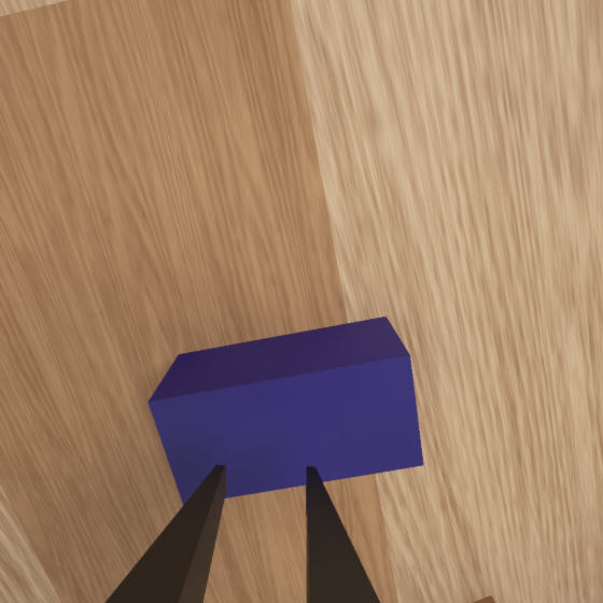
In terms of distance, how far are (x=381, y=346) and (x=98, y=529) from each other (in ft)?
0.665

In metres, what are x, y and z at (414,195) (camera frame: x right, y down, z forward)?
(0.051, -0.048, 0.187)

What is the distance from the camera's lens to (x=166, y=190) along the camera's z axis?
0.607ft

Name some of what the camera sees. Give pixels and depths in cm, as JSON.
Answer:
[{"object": "block", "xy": [291, 409], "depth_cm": 16.7}]

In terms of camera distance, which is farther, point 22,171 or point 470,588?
point 470,588

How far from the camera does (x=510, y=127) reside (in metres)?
0.179

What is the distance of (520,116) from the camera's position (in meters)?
0.178

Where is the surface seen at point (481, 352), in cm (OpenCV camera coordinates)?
(9.2, 2.6, 21.1)

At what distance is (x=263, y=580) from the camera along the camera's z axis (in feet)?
0.837

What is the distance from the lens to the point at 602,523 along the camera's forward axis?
24.5cm

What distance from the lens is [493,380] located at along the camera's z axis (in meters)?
0.216

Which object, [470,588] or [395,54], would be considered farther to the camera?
[470,588]

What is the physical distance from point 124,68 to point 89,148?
0.036 meters

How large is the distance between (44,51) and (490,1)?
0.181 m

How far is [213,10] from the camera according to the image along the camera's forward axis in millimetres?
165

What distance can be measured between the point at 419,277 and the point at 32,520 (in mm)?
257

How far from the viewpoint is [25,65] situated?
0.170m

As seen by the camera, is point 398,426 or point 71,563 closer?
point 398,426
